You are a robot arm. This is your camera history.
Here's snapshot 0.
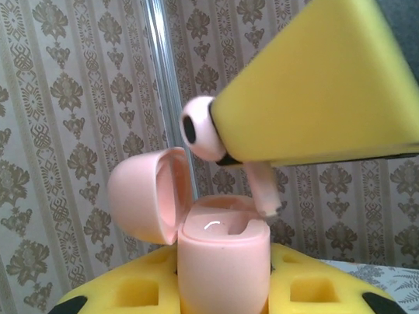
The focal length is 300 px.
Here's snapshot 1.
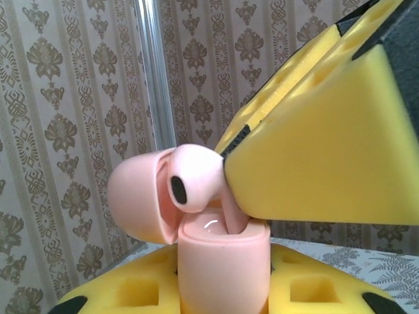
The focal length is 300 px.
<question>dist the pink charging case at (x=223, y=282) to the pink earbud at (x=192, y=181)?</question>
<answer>20 mm.</answer>
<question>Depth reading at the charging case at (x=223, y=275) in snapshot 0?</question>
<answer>57 mm.</answer>
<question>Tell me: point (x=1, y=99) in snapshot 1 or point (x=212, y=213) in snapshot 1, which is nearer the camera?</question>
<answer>Point (x=212, y=213) in snapshot 1.</answer>
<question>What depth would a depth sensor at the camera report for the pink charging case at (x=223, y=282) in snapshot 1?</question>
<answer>57 mm.</answer>
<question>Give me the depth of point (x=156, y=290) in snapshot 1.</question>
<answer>67 mm.</answer>
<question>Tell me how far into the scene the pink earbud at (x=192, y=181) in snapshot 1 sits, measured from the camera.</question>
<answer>63 mm.</answer>
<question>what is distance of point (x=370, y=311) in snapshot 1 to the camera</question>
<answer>55 mm.</answer>
